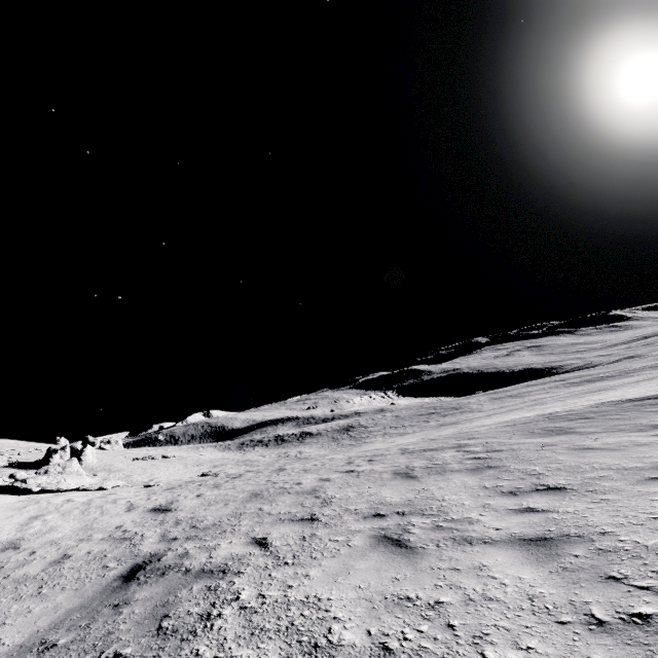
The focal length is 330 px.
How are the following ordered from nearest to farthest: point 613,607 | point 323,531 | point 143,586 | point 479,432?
point 613,607
point 143,586
point 323,531
point 479,432

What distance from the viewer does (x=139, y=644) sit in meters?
3.03

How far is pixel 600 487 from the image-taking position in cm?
490

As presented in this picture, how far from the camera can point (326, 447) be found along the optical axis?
151 ft

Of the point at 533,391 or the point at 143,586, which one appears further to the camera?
the point at 533,391

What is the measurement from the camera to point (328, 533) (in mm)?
5211

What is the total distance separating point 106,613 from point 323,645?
10.6 ft

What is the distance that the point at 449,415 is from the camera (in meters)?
49.6

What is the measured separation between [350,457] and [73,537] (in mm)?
10158

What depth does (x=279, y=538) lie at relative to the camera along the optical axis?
5.39 metres

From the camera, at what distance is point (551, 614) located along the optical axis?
233 centimetres

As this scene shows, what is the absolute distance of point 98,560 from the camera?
19.5 feet

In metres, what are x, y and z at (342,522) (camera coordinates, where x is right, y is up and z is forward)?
(0.24, -3.31, 5.61)

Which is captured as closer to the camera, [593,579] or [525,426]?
[593,579]

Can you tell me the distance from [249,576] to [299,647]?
72.0 inches

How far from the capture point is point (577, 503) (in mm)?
4453

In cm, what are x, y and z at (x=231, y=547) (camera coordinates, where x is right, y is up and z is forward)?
(-157, -354, 533)

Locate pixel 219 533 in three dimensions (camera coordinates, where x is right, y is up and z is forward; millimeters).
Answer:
(-2107, -3928, 6332)

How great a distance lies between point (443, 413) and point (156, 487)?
156 feet

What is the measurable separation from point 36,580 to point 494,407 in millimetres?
50659

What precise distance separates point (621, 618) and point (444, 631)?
1.13m

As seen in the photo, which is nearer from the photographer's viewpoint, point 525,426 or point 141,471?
point 525,426

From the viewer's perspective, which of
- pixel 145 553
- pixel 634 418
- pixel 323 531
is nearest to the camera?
pixel 323 531
